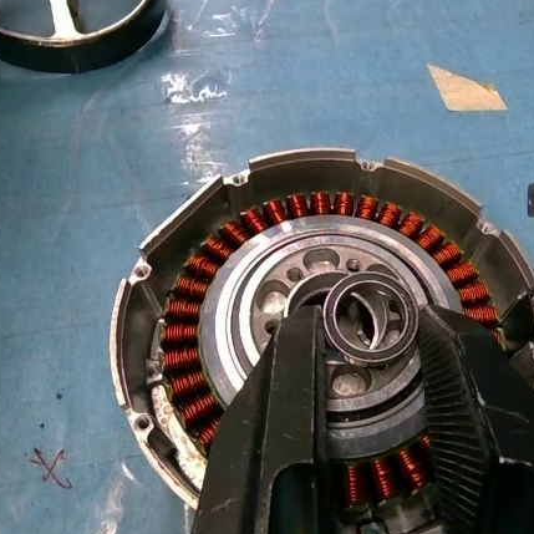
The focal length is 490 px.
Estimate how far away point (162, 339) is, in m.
0.106
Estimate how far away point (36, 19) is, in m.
0.196
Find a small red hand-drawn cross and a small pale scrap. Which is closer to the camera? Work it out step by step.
Small red hand-drawn cross: pixel (61, 454), depth ~ 12.3 cm
Small pale scrap: pixel (462, 93), depth ~ 19.7 cm
Depths: 12.3 < 19.7
Closer to the camera: small red hand-drawn cross
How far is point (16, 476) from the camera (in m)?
0.119
